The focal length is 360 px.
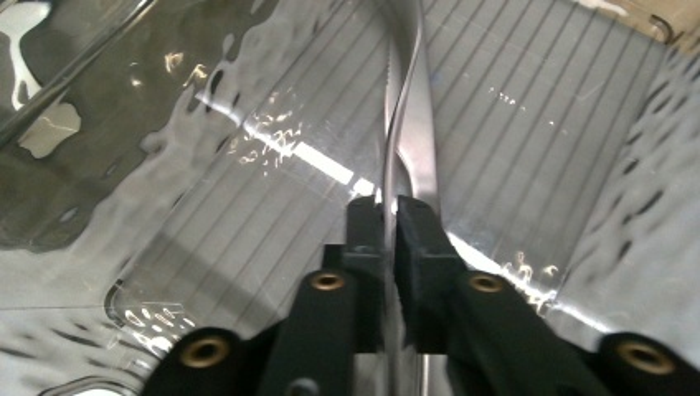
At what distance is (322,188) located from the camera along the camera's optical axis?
0.494 feet

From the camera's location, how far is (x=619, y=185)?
0.14 metres

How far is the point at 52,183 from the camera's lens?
15.0 cm

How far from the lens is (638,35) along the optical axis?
0.18m

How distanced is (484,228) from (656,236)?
2.17 inches

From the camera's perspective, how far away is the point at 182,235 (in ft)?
0.48

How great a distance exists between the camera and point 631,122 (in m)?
0.17

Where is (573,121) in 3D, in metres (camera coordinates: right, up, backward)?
(0.103, 0.035, -0.164)

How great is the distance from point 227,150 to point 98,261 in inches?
2.64

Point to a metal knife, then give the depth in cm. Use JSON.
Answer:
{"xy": [410, 124], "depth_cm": 12.8}

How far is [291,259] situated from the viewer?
0.14 meters

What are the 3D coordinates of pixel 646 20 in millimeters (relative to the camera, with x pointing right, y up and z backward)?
(148, 89, -178)

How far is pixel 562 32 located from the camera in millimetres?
178

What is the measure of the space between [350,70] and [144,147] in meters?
0.10

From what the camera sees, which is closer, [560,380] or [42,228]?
[560,380]

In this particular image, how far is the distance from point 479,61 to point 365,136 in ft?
0.23

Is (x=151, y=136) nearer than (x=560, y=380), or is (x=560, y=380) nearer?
(x=560, y=380)

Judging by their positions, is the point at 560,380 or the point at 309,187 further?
the point at 309,187
